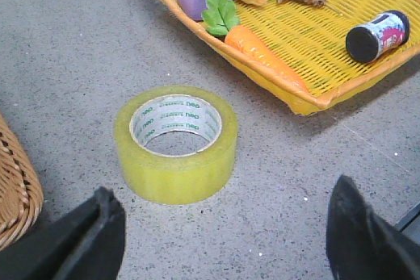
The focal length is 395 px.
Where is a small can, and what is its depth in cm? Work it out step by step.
Location: (377, 35)
Opposite edges: (347, 52), (409, 20)
Size in the image = √((409 − 347)² + (52 − 20)²) = 70 px
Physical size ≈ 8.7 cm
Distance from the camera = focal length × physical size ÷ size in the image = 395 × 8.7 ÷ 70 = 49.1 cm
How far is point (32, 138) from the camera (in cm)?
39.6
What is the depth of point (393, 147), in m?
0.417
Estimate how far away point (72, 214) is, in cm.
8.9
